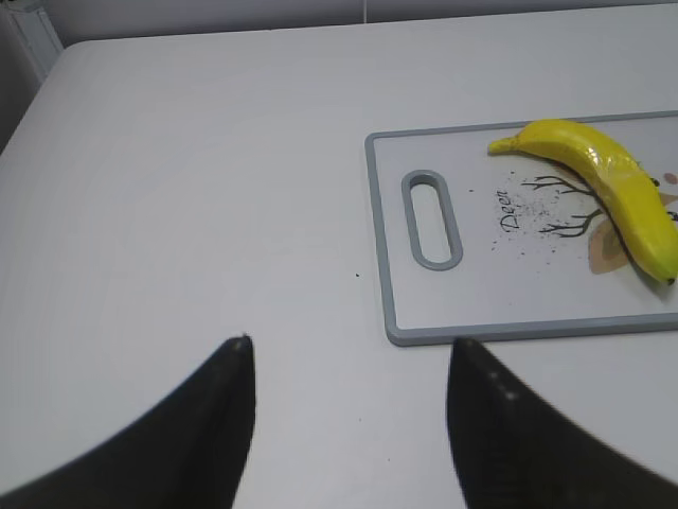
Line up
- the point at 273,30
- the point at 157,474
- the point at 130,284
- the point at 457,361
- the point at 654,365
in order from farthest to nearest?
the point at 273,30 → the point at 130,284 → the point at 654,365 → the point at 457,361 → the point at 157,474

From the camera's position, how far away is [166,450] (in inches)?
2.91

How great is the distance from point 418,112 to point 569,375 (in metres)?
0.299

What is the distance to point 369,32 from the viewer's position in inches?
25.36

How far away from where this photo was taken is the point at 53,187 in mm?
496

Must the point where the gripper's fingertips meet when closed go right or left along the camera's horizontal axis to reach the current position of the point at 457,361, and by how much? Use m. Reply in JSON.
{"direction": "right", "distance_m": 0.022}

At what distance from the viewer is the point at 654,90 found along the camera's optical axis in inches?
21.23

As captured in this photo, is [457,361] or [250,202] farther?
[250,202]

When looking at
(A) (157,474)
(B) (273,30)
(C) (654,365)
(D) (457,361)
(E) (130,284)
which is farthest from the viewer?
(B) (273,30)

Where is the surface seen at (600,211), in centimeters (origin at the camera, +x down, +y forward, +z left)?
(-2.3, 43.4, -21.3)

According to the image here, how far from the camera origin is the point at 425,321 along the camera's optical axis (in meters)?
0.377

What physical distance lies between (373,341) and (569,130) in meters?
0.254

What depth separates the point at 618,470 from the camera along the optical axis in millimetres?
70

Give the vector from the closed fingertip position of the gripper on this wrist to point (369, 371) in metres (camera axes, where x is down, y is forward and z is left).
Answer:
(0.060, 0.242, -0.016)

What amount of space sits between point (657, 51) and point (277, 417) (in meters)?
0.564

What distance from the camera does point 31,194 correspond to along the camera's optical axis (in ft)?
1.612

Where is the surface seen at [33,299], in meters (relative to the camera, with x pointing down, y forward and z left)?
(0.048, 0.415, 0.244)

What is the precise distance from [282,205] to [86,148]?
0.729ft

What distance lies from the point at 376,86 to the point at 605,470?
1.769 ft

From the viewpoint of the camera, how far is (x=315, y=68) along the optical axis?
1.969ft

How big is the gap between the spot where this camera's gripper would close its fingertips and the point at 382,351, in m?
0.257

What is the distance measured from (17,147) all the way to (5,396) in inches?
11.17

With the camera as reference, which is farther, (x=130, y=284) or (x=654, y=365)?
(x=130, y=284)

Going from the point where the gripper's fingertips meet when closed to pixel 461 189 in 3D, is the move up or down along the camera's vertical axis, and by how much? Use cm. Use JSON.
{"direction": "up", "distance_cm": 7.6}

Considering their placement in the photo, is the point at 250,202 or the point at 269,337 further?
the point at 250,202

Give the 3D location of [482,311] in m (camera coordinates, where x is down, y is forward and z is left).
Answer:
(0.053, 0.380, -0.102)

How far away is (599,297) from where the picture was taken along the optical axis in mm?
383
